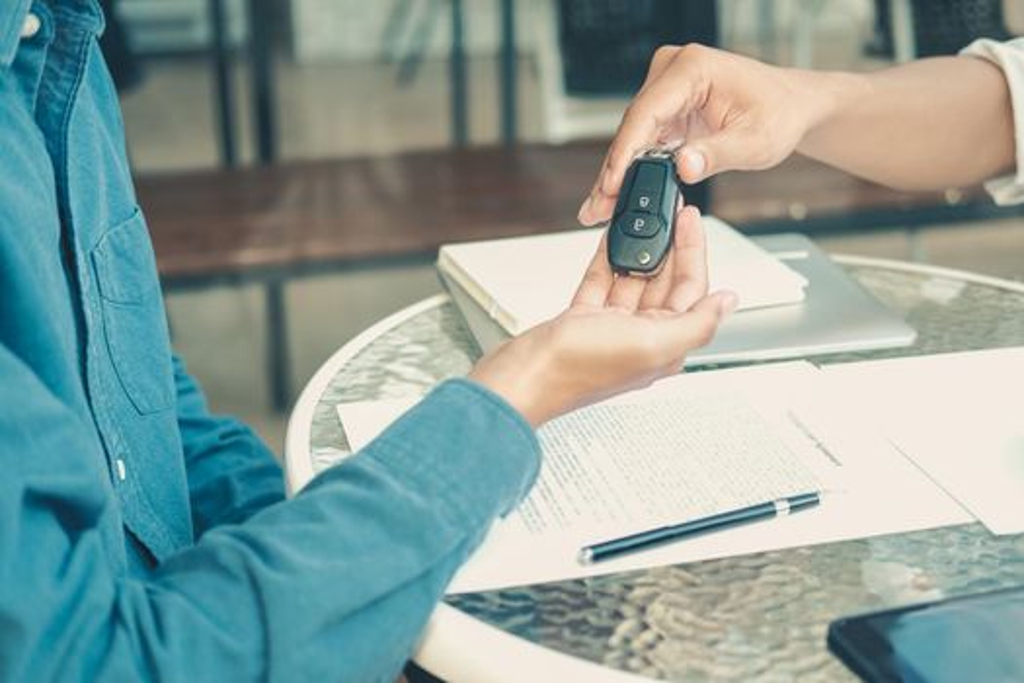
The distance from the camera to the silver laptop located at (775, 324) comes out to 136.9 cm.
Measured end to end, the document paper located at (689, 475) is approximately 30.0 cm.
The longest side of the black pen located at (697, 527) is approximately 12.1 cm.
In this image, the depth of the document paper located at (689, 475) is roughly 113.9 cm.
